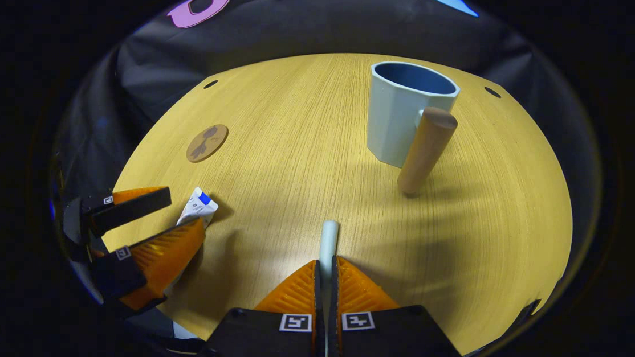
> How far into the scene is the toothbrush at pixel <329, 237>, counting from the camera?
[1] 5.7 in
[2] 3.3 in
[1] 5.7 in
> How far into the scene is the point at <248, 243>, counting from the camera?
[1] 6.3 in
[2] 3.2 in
[1] 6.3 in
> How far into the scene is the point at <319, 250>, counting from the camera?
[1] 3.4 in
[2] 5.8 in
[2] 5.8 in
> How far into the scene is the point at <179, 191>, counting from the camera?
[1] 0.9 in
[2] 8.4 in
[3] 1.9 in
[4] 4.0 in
[2] 8.4 in
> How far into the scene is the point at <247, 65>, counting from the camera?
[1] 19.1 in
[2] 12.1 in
[1] 19.1 in
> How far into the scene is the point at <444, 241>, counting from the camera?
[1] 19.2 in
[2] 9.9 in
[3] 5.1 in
[3] 5.1 in
